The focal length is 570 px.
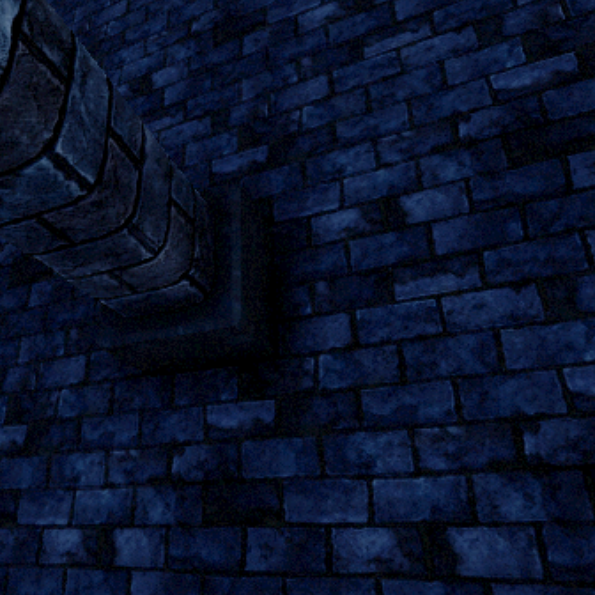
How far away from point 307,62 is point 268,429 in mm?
2178

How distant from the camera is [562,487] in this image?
220cm

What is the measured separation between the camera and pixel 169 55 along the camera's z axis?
12.9ft

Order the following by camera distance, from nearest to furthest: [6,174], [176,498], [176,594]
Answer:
[6,174] < [176,594] < [176,498]

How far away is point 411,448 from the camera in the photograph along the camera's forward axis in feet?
7.84

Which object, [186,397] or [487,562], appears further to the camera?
[186,397]

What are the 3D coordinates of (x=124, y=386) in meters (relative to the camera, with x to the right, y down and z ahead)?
(-0.94, 0.48, 2.92)

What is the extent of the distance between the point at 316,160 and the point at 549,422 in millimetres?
1691

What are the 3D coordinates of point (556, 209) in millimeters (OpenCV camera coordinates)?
(1057, -362, 2635)

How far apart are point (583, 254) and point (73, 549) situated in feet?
8.67

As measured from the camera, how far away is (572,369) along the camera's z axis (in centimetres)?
235

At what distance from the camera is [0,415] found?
310 cm

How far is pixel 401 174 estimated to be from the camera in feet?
9.65

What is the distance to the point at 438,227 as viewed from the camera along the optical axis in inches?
109

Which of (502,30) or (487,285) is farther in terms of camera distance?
(502,30)

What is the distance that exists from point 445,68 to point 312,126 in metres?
0.71

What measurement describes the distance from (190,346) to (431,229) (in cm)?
123

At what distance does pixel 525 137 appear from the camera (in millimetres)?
2821

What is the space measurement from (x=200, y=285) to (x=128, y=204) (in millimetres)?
574

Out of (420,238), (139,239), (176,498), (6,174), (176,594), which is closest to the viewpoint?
(6,174)

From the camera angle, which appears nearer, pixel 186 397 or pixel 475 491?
pixel 475 491

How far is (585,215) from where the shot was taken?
2589mm

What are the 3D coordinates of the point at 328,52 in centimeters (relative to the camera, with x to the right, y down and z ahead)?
(15, -143, 344)
